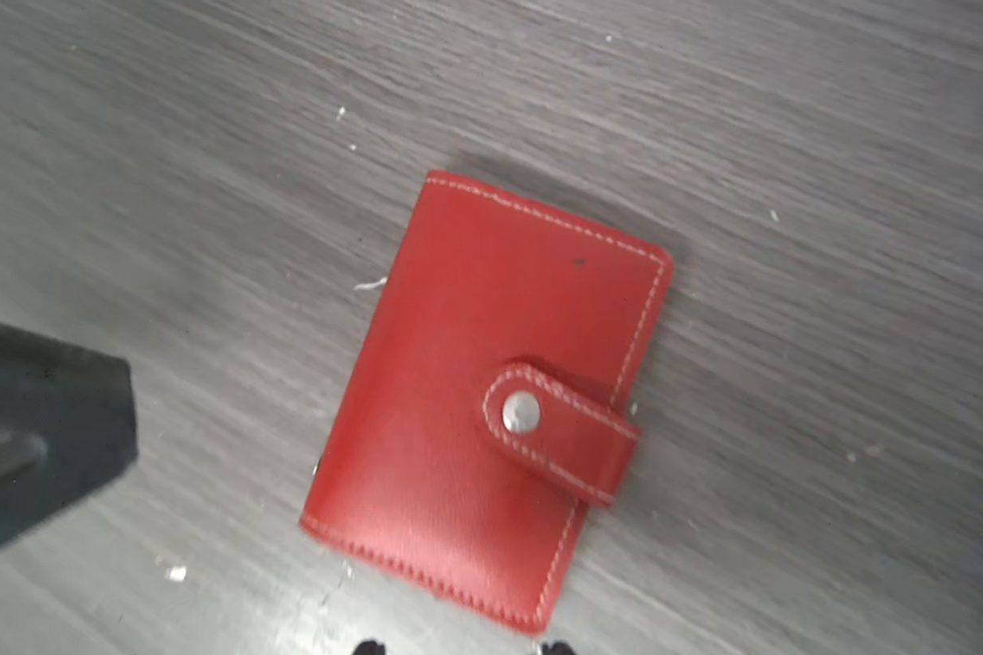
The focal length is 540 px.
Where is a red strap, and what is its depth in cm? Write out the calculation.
Location: (575, 450)
Edge pixels: (485, 394), (625, 471)
Apparent size = sqrt((625 - 485)**2 + (471 - 394)**2) = 160 px
True size ~ 4.0 cm
Depth = focal length * true size / apparent size = 540 * 4.0 / 160 = 13.5 cm
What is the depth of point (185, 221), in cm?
18.9
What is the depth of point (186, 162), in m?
0.191
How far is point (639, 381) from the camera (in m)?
0.152
